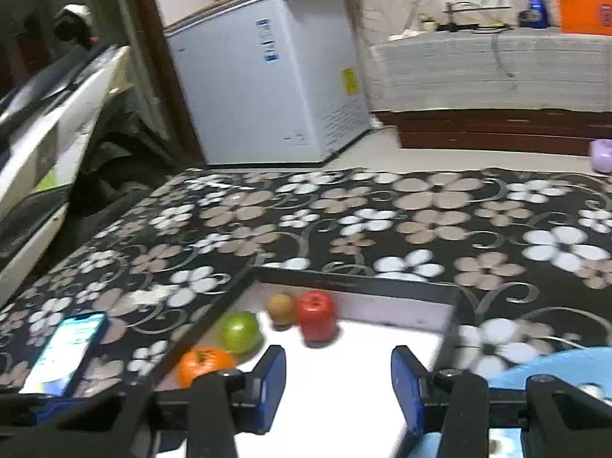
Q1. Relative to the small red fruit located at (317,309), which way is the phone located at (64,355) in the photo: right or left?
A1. left

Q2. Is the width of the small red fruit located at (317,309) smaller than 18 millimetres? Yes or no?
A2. no

